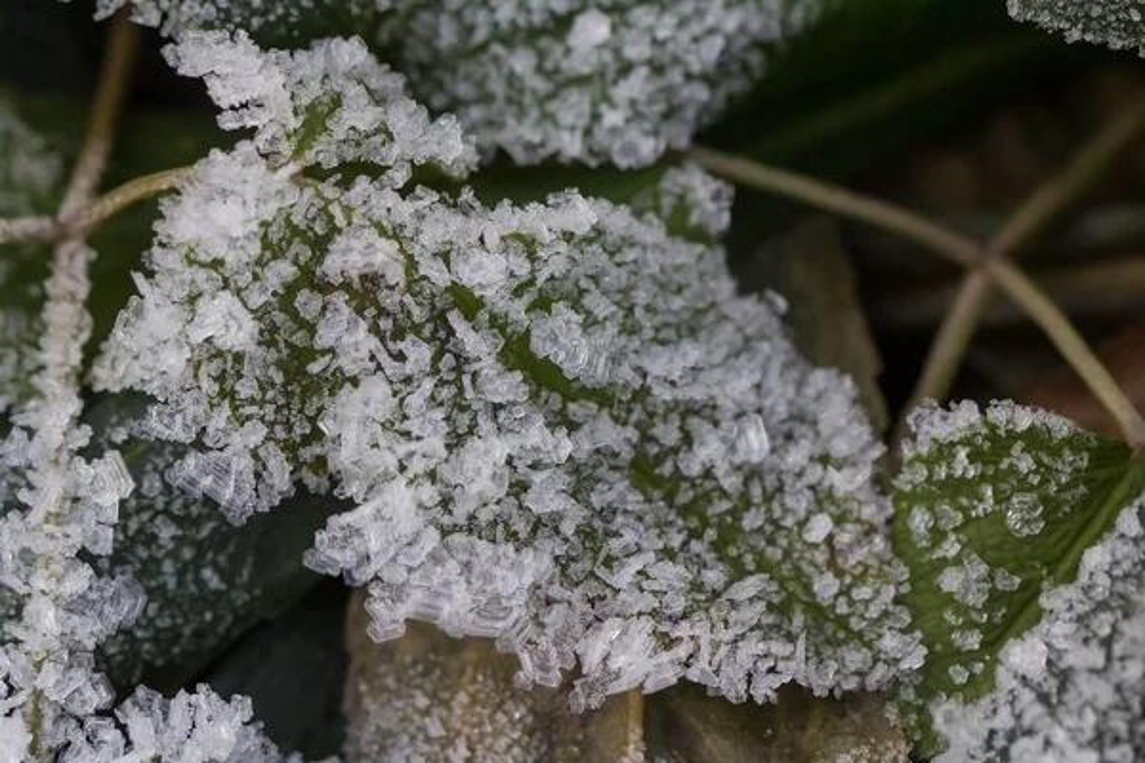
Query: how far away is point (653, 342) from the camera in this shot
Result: about 9.4 centimeters
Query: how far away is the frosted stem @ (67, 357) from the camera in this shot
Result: about 9.5 centimeters
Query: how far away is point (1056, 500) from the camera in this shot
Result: about 9.1 centimeters
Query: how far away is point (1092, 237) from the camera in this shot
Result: about 11.6 centimeters
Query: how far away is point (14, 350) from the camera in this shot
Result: about 9.7 centimeters
